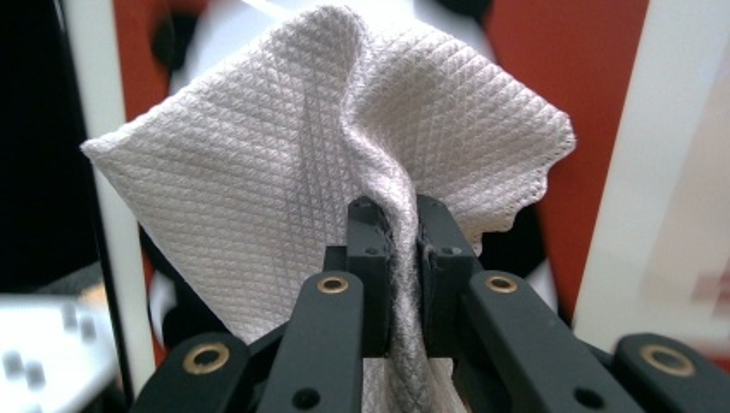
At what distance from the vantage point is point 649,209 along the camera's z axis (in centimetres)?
11.8

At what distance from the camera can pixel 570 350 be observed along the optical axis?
0.05 m

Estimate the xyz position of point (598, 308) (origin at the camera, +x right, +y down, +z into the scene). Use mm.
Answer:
(81, 35, 128)

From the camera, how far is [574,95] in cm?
10.8

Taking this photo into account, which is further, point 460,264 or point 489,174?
point 489,174

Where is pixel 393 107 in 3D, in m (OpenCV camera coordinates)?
(0.007, -0.024, 0.090)

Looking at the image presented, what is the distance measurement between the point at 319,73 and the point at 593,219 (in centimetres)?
9.8

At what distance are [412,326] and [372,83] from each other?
5.5 cm

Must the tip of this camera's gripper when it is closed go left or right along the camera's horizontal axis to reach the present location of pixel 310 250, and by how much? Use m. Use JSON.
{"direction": "left", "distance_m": 0.025}

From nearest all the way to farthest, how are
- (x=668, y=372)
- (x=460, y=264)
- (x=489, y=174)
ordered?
1. (x=668, y=372)
2. (x=460, y=264)
3. (x=489, y=174)

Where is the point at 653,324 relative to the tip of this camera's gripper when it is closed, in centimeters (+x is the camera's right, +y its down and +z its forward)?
(9.1, 3.4, 1.5)

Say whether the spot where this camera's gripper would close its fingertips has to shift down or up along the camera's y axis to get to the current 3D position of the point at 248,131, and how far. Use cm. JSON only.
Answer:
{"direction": "up", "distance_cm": 2.5}

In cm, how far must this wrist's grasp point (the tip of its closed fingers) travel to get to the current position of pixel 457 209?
2.0

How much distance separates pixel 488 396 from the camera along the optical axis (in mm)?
65

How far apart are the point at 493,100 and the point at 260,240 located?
72 mm

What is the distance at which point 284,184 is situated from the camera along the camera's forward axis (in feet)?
0.33

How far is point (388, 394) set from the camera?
8.4 centimetres

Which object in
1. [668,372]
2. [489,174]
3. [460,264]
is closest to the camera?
[668,372]

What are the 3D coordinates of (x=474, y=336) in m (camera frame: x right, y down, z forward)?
(0.021, 0.025, 0.071)

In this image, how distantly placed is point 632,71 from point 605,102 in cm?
1.1

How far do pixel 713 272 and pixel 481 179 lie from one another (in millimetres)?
90

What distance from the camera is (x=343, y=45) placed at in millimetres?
89

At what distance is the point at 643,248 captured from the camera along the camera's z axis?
0.12 meters

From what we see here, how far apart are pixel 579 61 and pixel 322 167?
8.4cm

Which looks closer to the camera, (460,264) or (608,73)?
(460,264)

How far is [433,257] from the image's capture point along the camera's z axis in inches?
3.00
